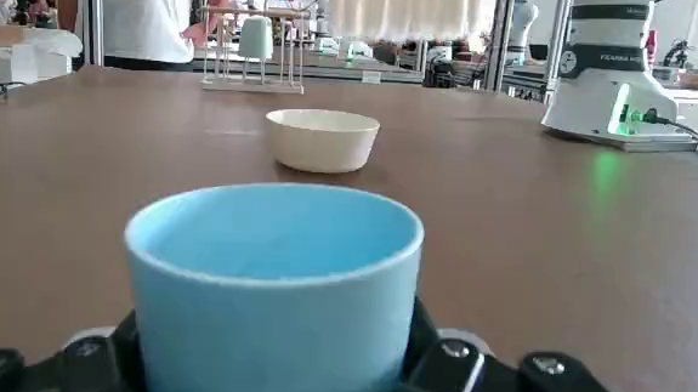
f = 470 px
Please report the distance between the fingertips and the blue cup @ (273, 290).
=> Approximately 73 millimetres.
